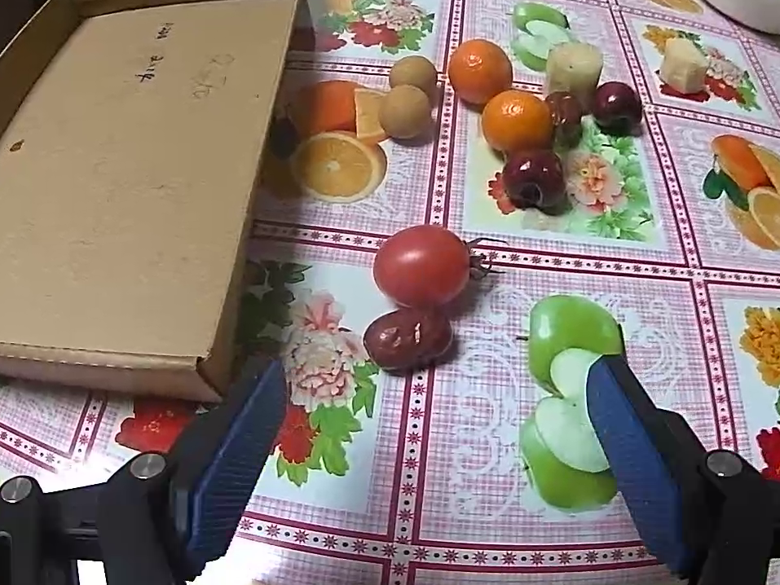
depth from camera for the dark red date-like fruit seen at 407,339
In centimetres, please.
17.1

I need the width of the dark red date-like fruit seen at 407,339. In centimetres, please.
3.2

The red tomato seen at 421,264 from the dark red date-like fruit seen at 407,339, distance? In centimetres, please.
2.7

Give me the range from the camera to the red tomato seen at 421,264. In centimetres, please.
17.7

